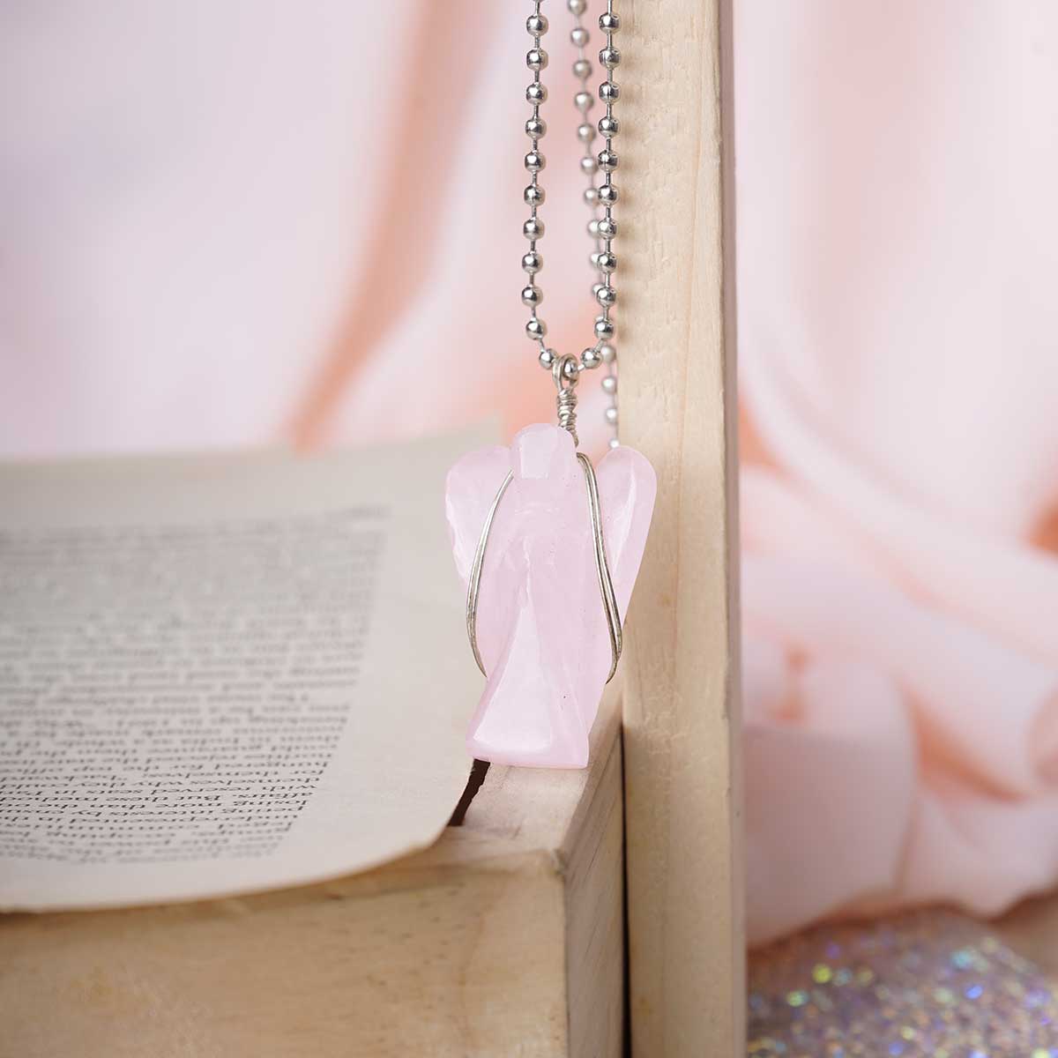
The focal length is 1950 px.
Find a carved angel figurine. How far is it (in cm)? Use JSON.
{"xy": [544, 586], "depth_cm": 20.2}
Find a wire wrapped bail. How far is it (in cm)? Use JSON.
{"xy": [567, 392], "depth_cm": 20.8}
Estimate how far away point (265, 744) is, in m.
0.217
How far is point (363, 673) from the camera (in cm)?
23.4
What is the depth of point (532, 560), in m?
0.202
